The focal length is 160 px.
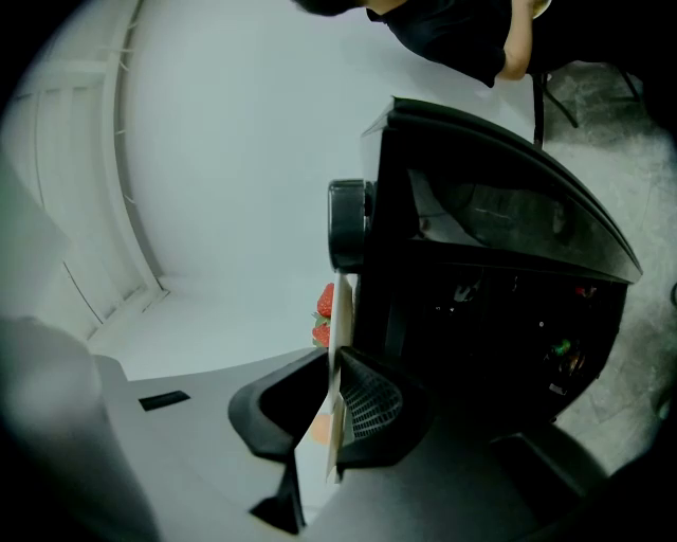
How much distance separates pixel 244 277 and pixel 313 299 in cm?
47.1

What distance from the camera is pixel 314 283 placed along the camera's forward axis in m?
0.95

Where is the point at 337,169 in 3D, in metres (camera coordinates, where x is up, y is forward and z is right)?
(0.444, 0.638, -0.003)

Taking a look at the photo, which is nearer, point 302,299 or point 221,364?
point 221,364

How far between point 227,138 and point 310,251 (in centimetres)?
71.8

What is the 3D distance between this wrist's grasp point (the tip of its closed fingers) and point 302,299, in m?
0.94

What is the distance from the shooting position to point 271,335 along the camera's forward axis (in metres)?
0.81

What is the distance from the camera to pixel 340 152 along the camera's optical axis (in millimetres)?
599

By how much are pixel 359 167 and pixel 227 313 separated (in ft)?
3.74

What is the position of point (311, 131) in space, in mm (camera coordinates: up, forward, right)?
(591, 552, -116)

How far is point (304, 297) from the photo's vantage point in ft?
3.29

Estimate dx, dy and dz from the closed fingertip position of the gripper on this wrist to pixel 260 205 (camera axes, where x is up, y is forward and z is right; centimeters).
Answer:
(37.9, 62.1, -38.4)

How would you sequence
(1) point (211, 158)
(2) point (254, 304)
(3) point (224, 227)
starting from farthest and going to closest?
(2) point (254, 304) > (3) point (224, 227) > (1) point (211, 158)

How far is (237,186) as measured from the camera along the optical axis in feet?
2.21

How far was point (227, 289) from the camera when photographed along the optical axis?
101.3 cm

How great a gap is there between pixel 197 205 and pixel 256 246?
45.1cm

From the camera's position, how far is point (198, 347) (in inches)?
27.17

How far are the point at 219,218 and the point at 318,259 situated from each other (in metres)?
0.62

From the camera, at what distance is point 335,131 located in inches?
21.70

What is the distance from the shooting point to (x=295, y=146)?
1.920 feet

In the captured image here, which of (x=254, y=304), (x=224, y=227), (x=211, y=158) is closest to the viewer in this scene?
(x=211, y=158)

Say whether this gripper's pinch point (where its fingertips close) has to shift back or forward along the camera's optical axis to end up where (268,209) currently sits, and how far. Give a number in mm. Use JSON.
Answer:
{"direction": "forward", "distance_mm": 629}

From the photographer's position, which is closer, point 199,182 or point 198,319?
point 199,182

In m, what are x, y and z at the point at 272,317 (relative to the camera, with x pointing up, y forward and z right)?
(-0.281, 0.916, -0.404)

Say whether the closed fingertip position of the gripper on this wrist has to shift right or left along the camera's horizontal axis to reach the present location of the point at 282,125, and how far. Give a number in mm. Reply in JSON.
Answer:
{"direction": "left", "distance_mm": 234}

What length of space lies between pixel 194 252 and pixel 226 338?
2.067 feet

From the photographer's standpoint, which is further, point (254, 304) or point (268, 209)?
point (254, 304)
